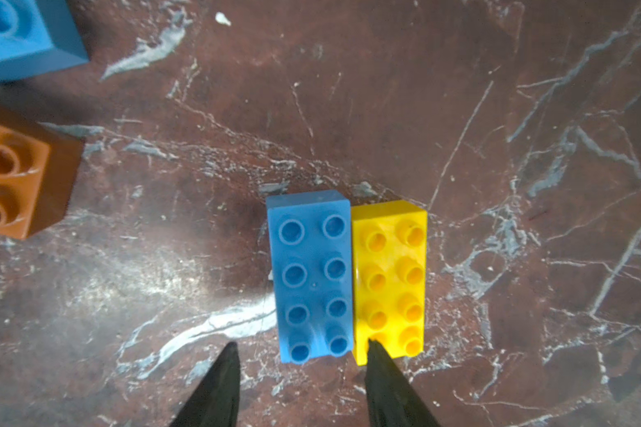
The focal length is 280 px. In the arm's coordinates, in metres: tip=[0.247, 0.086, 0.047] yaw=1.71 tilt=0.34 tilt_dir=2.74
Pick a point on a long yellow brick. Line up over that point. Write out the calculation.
Long yellow brick: pixel (389, 280)
Going straight down, the gripper lands at: (297, 326)
Offset right in the picture: about 0.039 m
Offset up in the picture: about 0.015 m
Picture right, in the arm's axes = (cos(yaw), sin(yaw)) = (cos(1.71), sin(1.71)) = (-0.139, 0.990)
Picture up, in the arm's axes = (-sin(yaw), cos(yaw)) = (-0.990, -0.139)
Move = offset right * picture right + offset up * picture up = 0.039 * (-0.139, 0.990) + 0.015 * (-0.990, -0.139) = (-0.020, 0.037) m
Goal = tip + move = (0.247, 0.086) + (-0.020, 0.037) = (0.227, 0.123) m
Length of the move = sqrt((-0.020)^2 + 0.037^2) = 0.042 m
Already lined up (within 0.02 m)? 0.042 >= 0.02, so no
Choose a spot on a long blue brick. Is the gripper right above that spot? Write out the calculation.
Long blue brick: pixel (313, 275)
Going straight down, the gripper lands at: (297, 326)
Offset right in the picture: about 0.007 m
Offset up in the picture: about 0.019 m
Picture right, in the arm's axes = (cos(yaw), sin(yaw)) = (cos(1.71), sin(1.71)) = (-0.139, 0.990)
Picture up, in the arm's axes = (-sin(yaw), cos(yaw)) = (-0.990, -0.139)
Move = offset right * picture right + offset up * picture up = 0.007 * (-0.139, 0.990) + 0.019 * (-0.990, -0.139) = (-0.020, 0.004) m
Goal = tip + move = (0.247, 0.086) + (-0.020, 0.004) = (0.227, 0.090) m
Length of the move = sqrt((-0.020)^2 + 0.004^2) = 0.02040 m
Lined up (within 0.02 m)? 0.02040 >= 0.02, so no
